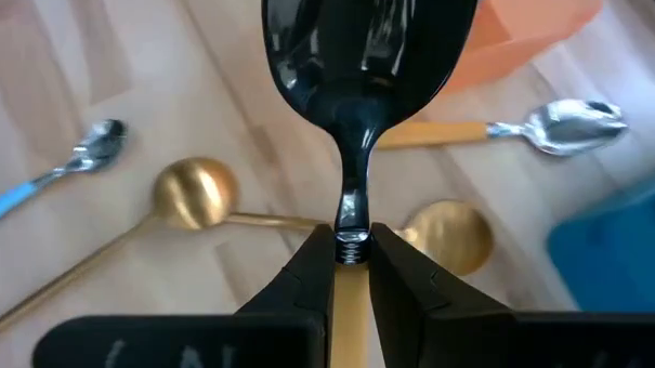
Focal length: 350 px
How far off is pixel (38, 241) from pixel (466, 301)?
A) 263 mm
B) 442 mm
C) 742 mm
A
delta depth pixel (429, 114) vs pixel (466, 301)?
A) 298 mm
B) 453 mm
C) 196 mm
C
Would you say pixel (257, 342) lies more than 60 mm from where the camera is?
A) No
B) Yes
A
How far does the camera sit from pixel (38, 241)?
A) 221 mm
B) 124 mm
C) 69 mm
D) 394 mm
A
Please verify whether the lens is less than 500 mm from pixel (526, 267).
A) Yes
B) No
A
